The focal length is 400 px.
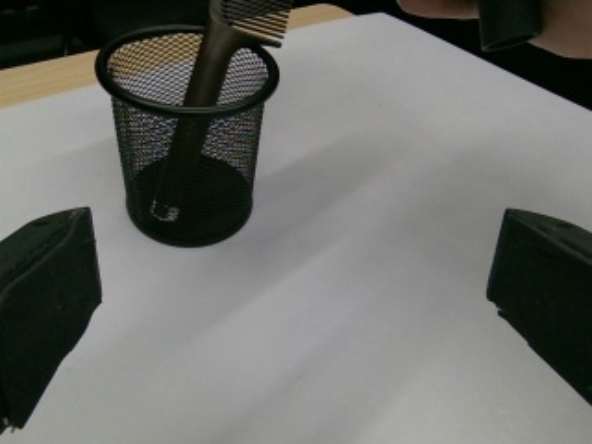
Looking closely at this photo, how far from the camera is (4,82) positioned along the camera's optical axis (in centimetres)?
35.6

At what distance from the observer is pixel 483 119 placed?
41.6 cm

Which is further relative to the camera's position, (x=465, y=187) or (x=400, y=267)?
(x=465, y=187)

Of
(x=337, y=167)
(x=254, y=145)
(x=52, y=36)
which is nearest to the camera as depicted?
(x=254, y=145)

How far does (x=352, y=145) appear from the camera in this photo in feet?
1.13

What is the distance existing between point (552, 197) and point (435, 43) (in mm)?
284

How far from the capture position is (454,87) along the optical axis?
1.493 feet

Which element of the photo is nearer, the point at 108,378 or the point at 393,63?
the point at 108,378

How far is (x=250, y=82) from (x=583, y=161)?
0.34 m

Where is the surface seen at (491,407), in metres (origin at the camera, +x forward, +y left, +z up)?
(0.211, -0.099, -0.095)

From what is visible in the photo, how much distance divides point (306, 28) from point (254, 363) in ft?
1.40

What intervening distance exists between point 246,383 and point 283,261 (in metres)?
0.08

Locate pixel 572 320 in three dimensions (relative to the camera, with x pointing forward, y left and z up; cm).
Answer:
(7.4, -4.9, -1.7)

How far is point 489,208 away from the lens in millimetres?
321

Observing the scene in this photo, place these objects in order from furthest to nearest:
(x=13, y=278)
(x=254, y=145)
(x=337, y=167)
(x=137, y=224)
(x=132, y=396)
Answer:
(x=337, y=167) → (x=137, y=224) → (x=254, y=145) → (x=132, y=396) → (x=13, y=278)

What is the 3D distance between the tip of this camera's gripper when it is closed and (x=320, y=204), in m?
0.18

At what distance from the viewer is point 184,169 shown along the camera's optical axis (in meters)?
0.20

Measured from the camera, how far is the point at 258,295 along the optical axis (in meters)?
0.23

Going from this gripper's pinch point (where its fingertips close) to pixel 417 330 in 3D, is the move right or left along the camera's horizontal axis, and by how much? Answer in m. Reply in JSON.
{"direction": "right", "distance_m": 0.067}

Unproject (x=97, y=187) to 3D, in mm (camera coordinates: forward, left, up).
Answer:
(262, 134, 23)

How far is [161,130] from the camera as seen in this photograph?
0.18 meters

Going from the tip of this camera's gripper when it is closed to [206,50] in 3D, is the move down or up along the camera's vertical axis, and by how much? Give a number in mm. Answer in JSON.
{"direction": "up", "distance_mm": 95}

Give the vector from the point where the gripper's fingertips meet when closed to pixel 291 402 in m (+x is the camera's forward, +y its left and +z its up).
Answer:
(0.081, 0.004, -0.085)

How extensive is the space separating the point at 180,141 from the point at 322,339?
5.00 inches

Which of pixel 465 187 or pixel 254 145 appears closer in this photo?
pixel 254 145

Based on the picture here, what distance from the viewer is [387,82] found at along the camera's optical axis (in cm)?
43.5
